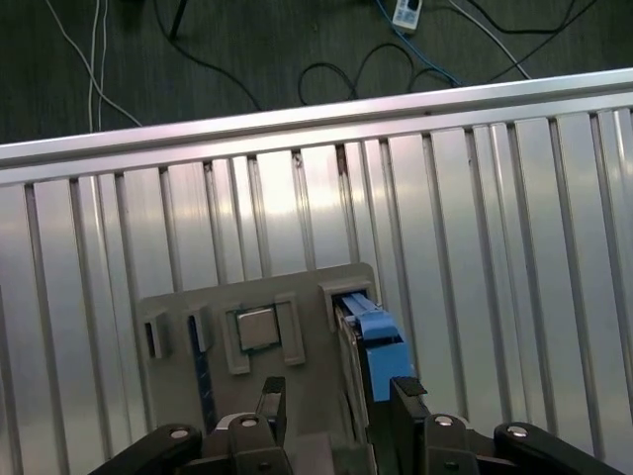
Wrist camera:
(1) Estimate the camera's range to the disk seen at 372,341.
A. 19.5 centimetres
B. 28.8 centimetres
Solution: A.
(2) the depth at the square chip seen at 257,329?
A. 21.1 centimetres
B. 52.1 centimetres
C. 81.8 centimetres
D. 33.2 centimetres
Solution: D.
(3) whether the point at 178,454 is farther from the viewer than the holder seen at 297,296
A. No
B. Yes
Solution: A.
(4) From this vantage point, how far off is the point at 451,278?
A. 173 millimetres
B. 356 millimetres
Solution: B.
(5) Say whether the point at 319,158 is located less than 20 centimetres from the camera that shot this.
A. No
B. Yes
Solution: A.
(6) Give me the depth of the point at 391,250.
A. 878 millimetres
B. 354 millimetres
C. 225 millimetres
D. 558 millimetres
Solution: B.
